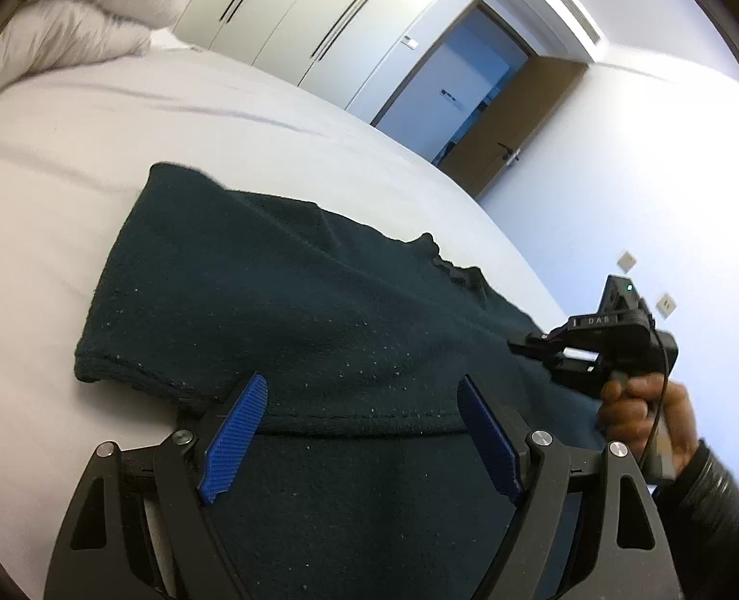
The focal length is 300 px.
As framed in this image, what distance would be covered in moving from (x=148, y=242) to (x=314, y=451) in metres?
0.121

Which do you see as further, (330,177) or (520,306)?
(520,306)

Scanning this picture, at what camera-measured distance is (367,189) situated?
1.348 ft

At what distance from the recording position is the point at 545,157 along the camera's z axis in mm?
1782

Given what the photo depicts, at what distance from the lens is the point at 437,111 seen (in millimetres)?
2958

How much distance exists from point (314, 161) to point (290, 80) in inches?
77.62

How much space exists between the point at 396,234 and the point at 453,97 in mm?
3550

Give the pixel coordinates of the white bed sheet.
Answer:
(81, 146)

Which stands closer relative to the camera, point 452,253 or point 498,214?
point 452,253

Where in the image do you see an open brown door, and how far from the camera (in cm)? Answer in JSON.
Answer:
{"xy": [520, 126], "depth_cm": 191.2}

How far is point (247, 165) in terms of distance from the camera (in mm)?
256

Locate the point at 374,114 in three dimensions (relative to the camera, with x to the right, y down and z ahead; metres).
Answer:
(0.051, -1.660, 2.325)

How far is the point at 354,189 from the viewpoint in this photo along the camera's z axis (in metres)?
0.376

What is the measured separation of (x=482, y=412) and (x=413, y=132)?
3634 millimetres

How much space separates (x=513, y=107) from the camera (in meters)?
2.020

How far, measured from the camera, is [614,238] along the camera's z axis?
3.964 ft

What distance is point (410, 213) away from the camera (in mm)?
453

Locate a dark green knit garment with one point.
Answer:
(298, 300)

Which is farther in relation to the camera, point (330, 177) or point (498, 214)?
point (498, 214)

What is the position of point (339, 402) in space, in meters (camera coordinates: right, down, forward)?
(-0.014, 0.047, 0.133)
